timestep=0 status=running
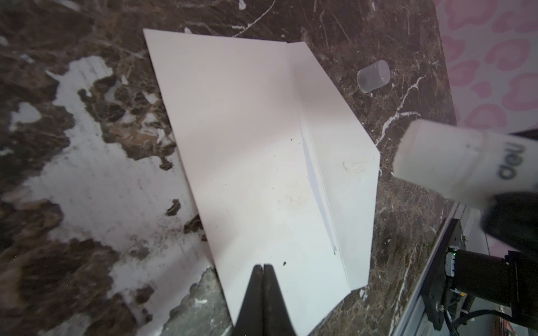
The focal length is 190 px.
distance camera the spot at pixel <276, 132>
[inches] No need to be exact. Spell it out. six inches
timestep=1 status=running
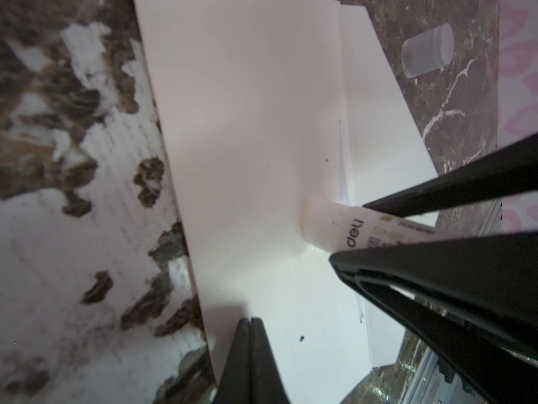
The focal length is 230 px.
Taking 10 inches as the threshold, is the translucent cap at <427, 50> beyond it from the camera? nope
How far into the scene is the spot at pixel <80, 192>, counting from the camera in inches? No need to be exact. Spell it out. two inches
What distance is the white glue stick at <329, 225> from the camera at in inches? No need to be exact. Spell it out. four inches
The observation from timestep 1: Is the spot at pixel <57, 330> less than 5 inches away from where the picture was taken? yep
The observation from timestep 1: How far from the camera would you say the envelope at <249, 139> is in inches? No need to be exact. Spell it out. four inches
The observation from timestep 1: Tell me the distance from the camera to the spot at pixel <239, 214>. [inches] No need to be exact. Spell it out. four inches
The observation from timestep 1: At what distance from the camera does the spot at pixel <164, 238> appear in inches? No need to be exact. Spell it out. three inches
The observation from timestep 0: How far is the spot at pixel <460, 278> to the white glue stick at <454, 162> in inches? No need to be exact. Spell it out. fifteen inches
